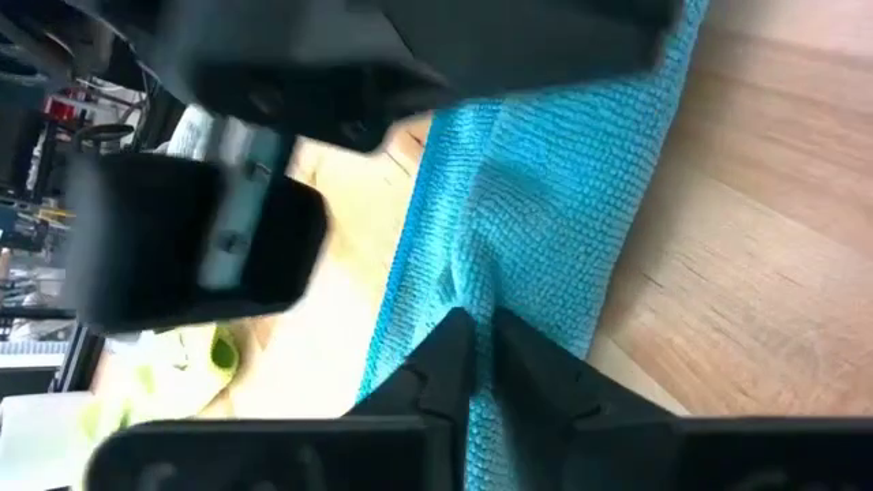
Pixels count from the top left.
The sideways and vertical offset from the gripper's axis to the light blue towel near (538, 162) is 0.013m to the right and 0.039m up.
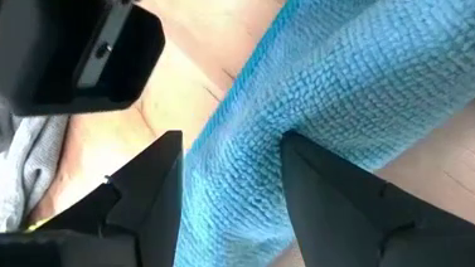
The sideways and vertical offset from the gripper's axis to the light blue towel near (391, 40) is 0.035m to the right and 0.031m up.
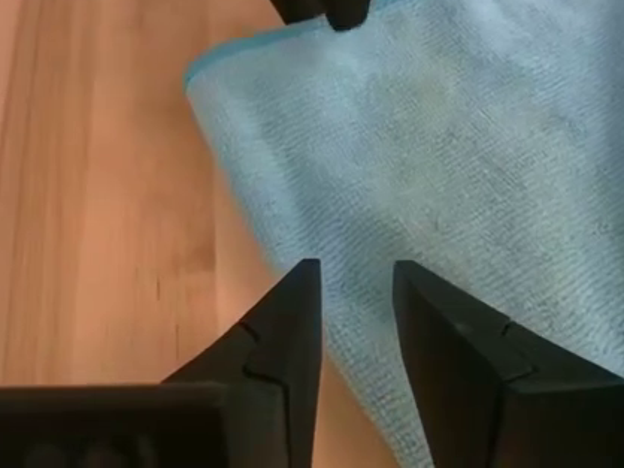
The sideways and vertical offset from the gripper's axis to the light blue towel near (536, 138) is 0.054m to the right and 0.021m up.
